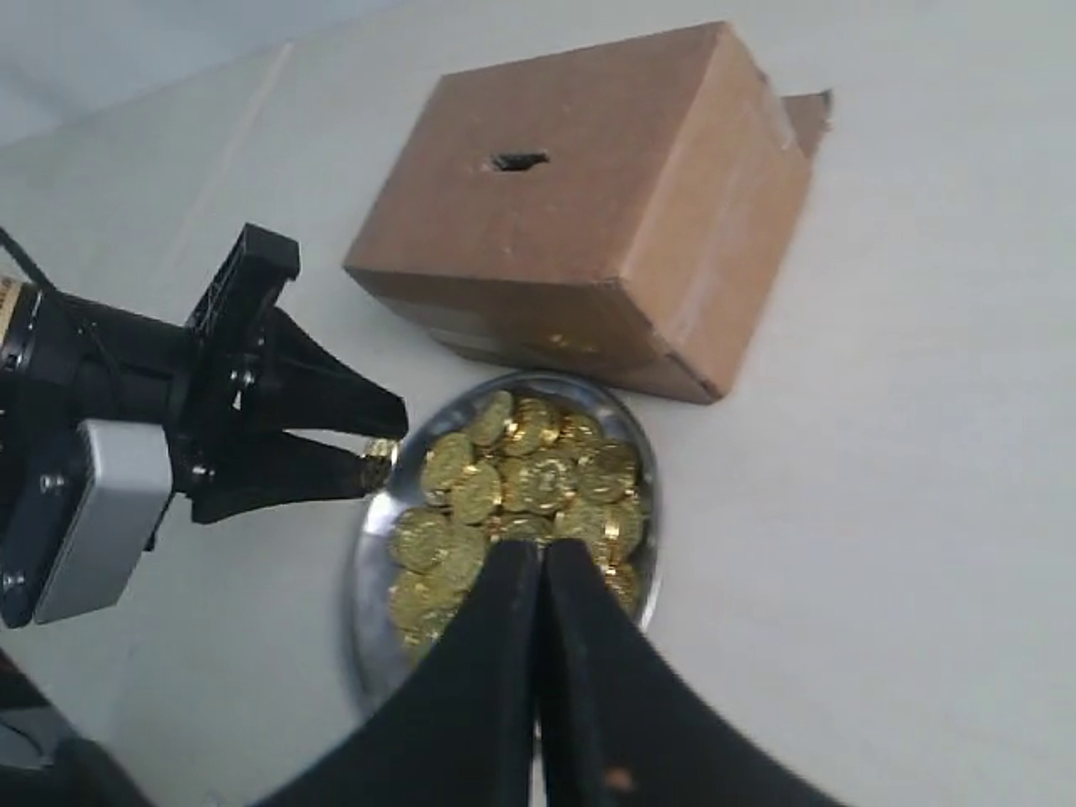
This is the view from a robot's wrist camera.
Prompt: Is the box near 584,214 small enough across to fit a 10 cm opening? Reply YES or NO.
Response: NO

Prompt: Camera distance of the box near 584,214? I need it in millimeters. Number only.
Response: 352

